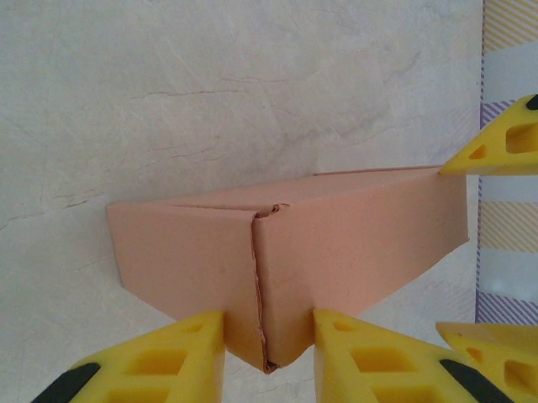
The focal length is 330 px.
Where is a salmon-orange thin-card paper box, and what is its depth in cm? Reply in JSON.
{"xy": [266, 253], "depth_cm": 7.7}
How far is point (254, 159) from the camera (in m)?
0.207
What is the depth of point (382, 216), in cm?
11.3
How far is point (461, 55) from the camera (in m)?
0.457
